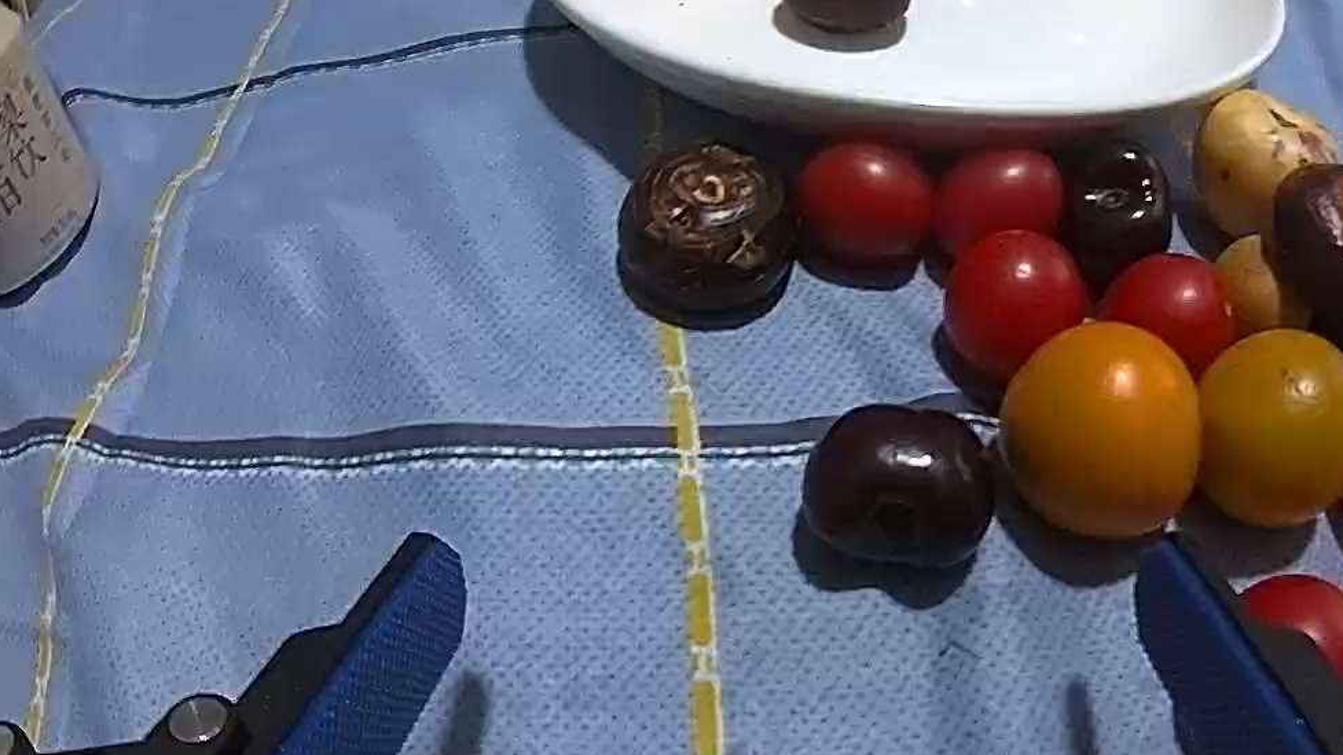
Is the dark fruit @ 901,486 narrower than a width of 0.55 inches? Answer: No.
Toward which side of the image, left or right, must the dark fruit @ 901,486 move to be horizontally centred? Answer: Left.
